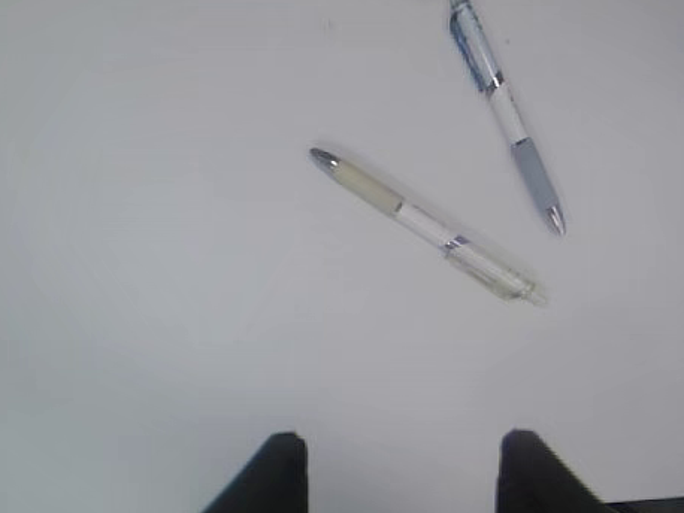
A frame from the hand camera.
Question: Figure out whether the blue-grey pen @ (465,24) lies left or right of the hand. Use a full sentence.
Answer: To grasp the blue-grey pen @ (465,24), the jaws have to slide right.

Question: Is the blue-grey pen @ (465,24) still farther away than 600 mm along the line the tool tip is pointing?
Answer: No.

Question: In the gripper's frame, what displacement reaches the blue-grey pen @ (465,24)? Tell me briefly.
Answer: It's 36 mm right, 65 mm up and 319 mm forward.

